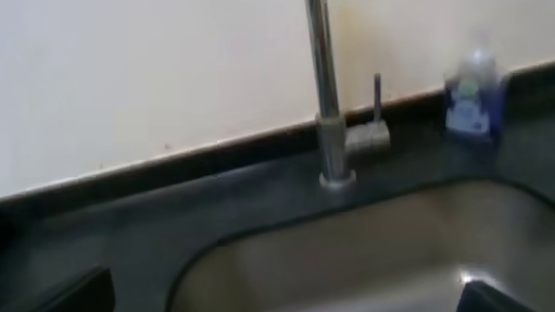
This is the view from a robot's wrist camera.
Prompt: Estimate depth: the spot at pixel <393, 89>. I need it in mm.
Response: 545

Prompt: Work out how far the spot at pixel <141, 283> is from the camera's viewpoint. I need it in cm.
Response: 40.2

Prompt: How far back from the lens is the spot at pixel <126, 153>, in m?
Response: 0.524

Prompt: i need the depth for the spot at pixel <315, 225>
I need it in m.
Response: 0.442

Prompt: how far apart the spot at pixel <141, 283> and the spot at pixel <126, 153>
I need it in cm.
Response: 20.3

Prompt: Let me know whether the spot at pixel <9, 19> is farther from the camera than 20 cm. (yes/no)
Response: Yes.

